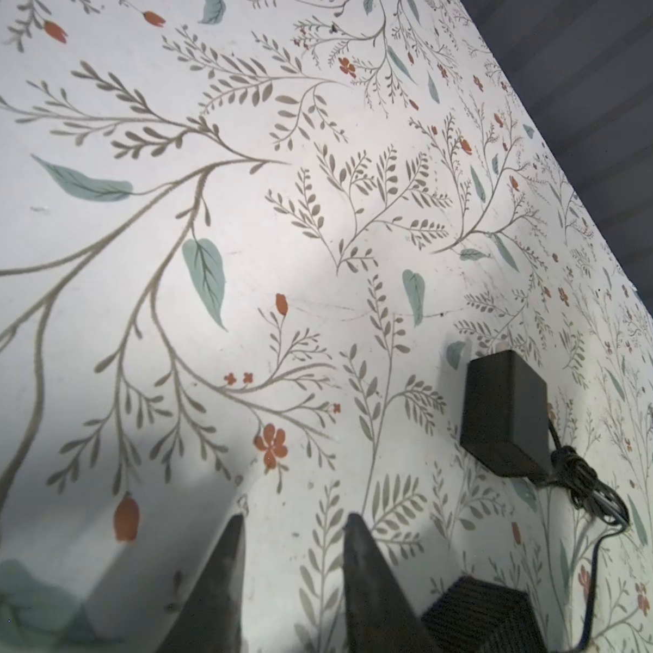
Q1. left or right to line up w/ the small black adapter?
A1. right

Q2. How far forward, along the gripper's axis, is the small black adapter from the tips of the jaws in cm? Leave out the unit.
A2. 8.4

